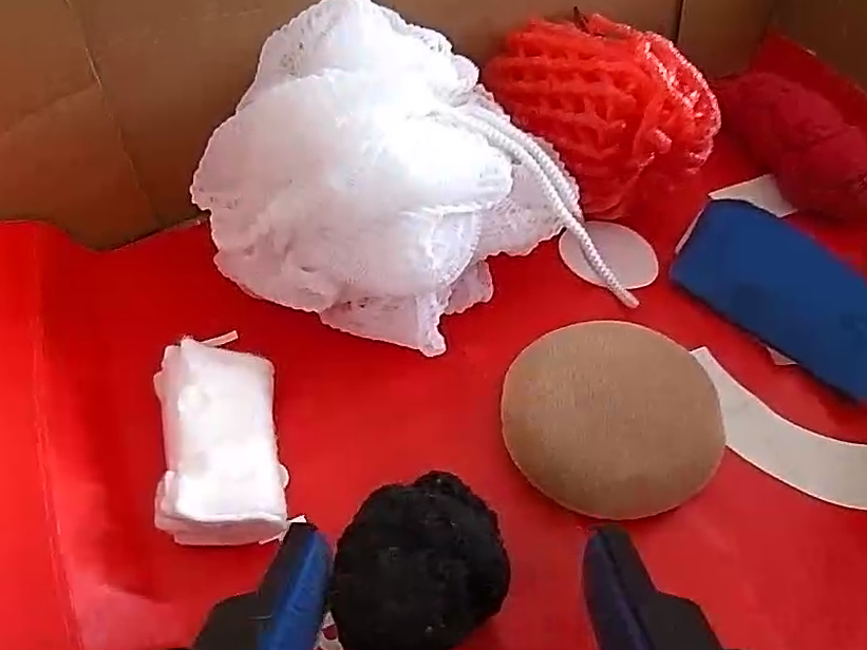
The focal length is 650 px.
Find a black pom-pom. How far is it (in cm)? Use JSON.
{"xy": [422, 585], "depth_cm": 11.3}
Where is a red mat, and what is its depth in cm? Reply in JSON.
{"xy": [58, 548], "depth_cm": 12.5}
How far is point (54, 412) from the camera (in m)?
0.145
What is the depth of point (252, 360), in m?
0.160
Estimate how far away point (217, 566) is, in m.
0.141
